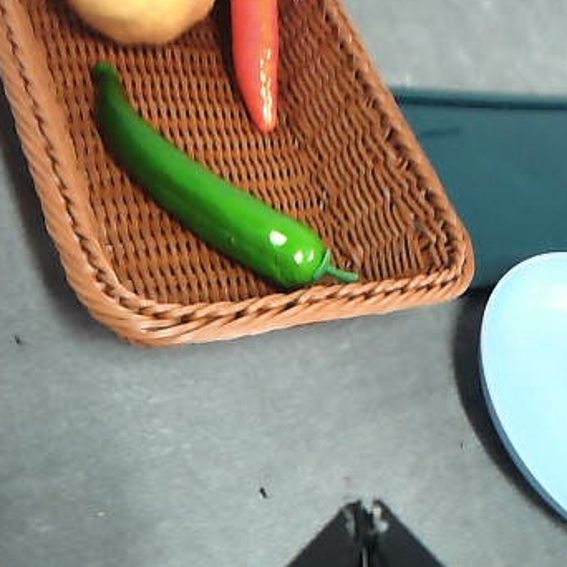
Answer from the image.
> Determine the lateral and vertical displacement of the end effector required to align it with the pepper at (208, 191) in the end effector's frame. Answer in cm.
7.3 cm to the left, 2.9 cm up
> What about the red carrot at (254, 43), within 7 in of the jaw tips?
nope
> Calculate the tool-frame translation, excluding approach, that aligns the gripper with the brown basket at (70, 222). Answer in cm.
11.2 cm to the left, 2.5 cm up
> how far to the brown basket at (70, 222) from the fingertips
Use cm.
20.9 cm
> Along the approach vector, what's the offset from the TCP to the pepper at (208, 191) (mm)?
243 mm
